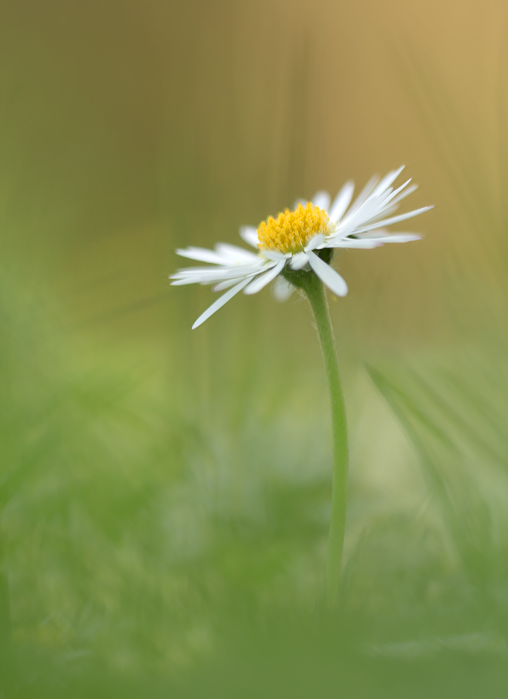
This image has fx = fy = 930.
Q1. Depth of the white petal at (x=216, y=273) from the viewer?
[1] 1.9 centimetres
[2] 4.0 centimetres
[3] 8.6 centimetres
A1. 3

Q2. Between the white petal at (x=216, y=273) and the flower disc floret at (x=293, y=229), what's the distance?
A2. 1.1 centimetres

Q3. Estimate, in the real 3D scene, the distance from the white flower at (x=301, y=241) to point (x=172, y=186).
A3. 1.7 centimetres

